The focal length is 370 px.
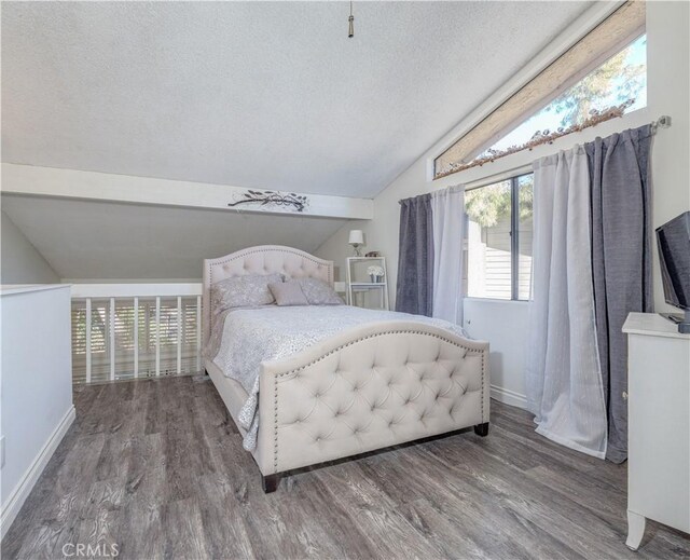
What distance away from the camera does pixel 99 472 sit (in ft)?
6.19

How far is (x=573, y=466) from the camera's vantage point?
6.60ft

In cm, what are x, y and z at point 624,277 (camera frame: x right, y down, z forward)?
(159, -1, 210)

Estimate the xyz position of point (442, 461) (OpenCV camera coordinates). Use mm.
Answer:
(542, 1006, 2051)

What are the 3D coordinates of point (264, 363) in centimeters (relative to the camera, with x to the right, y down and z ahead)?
(-38, 39, 173)

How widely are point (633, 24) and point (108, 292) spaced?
177 inches

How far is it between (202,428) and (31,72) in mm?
2529

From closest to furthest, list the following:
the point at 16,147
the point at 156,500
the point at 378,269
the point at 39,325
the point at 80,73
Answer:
the point at 156,500 → the point at 39,325 → the point at 80,73 → the point at 16,147 → the point at 378,269

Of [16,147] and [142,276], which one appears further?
[142,276]

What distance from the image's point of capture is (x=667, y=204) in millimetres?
2031

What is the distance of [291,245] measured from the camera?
5359 millimetres

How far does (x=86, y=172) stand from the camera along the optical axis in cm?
339

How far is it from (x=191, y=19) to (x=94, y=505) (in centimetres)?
257

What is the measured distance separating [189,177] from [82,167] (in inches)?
35.1

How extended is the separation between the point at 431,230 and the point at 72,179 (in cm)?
337

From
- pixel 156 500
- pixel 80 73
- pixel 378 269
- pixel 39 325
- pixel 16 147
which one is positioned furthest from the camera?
pixel 378 269

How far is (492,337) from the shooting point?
10.2 ft

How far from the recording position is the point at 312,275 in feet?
14.4

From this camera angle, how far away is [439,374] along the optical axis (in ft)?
7.14

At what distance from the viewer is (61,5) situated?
2.00 metres

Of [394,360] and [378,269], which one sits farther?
[378,269]

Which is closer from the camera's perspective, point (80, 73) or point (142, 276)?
point (80, 73)

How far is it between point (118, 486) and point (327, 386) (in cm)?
109
